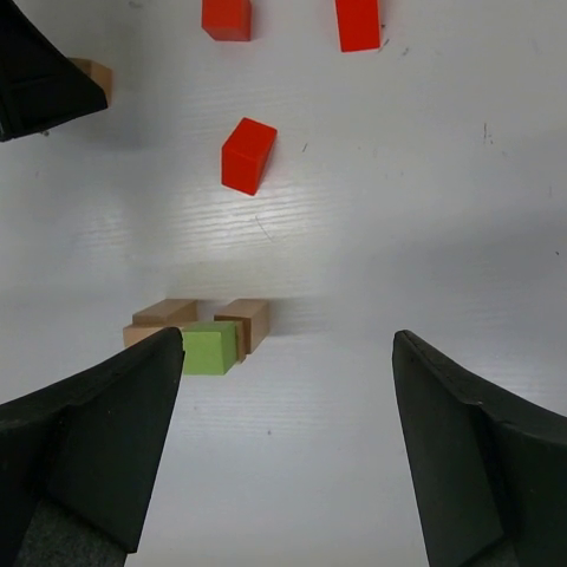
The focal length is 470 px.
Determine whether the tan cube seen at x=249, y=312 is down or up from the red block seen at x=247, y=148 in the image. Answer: Down
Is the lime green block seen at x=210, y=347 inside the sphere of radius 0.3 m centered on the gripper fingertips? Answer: Yes
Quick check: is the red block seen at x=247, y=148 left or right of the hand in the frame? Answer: Left
